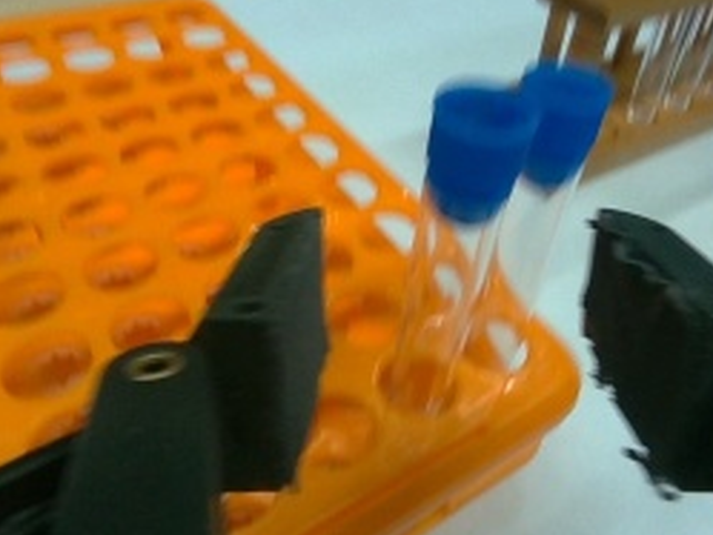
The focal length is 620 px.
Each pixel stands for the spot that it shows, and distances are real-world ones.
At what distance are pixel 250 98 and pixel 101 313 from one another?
10.3cm

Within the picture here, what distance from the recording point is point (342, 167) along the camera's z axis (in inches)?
7.77

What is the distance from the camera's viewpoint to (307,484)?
12.2 centimetres

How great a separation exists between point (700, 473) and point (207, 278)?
119 millimetres

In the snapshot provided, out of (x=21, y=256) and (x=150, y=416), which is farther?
(x=21, y=256)

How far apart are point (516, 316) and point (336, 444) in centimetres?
4.9

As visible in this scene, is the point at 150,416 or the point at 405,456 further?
the point at 405,456

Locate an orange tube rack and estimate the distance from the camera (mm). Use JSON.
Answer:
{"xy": [81, 224], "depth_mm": 175}

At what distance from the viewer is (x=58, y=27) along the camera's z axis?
0.251m

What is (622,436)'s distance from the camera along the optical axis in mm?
188

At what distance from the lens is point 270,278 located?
0.082m

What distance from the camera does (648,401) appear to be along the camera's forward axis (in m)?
0.080

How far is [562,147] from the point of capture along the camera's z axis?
105 millimetres

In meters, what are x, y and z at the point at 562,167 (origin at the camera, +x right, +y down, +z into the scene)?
(0.036, -0.018, 0.106)

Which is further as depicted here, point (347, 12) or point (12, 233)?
point (347, 12)

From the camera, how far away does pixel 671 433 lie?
0.074 meters

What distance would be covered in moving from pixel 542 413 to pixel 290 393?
0.081 m

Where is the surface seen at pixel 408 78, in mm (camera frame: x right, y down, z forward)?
(28, -104, 335)
